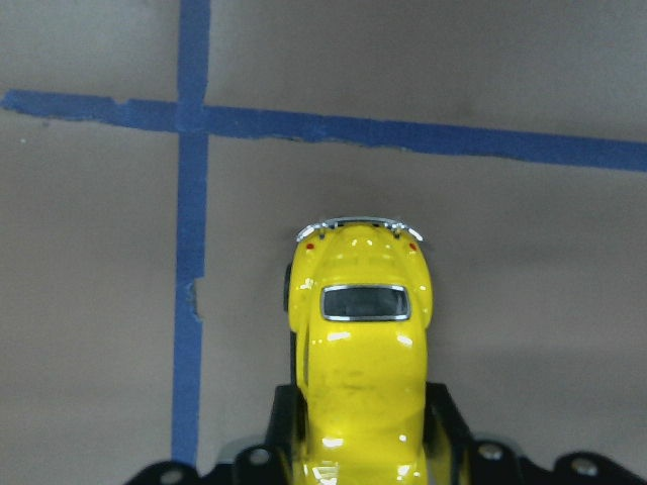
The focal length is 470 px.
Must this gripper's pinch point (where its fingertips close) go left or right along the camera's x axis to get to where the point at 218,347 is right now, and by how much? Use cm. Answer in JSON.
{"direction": "left", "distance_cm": 5.1}

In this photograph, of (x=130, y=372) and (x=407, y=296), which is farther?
(x=130, y=372)

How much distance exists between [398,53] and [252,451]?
5.08 inches

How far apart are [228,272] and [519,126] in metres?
0.114

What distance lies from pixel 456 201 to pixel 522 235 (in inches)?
1.07

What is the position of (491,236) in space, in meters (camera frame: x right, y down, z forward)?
(0.058, -0.001, 0.167)

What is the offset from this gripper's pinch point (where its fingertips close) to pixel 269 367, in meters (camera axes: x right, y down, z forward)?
(-0.033, -0.013, 0.014)

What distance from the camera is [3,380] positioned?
0.172 meters

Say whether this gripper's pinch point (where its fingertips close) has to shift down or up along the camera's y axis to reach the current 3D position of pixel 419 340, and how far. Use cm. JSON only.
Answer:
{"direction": "up", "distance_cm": 3.0}

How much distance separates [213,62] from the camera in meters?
0.157

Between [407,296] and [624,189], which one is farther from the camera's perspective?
[624,189]

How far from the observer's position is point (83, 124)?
15.9 cm

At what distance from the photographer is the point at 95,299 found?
16.8 cm

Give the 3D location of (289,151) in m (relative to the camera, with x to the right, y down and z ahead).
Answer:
(-0.014, -0.031, 0.162)

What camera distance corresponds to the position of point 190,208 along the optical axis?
0.538 ft

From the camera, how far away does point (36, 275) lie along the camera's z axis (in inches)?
6.56

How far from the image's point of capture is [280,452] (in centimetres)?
10.9

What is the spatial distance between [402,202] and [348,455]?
8.4cm

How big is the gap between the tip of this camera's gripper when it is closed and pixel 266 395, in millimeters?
38

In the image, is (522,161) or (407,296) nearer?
(407,296)

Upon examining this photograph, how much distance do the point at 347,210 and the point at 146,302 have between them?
8.0cm

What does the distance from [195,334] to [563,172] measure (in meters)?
0.144

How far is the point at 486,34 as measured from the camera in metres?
0.157

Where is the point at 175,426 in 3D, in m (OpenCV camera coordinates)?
(-0.058, 0.071, 0.176)

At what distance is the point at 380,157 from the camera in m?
0.163
